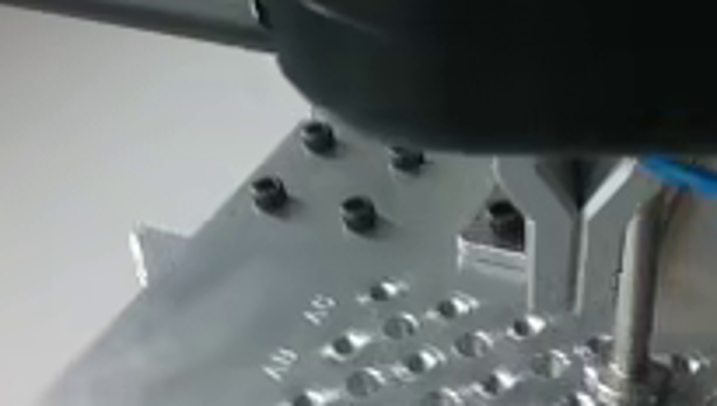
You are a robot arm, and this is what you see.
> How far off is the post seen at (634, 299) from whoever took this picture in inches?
It's about 8.7 inches away.
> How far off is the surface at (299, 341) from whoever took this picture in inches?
It's about 10.6 inches away.
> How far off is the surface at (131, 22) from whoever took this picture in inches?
It's about 20.0 inches away.
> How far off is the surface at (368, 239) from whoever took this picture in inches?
It's about 11.7 inches away.
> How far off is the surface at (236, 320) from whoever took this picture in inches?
It's about 11.0 inches away.
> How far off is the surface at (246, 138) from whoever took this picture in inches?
It's about 62.9 inches away.
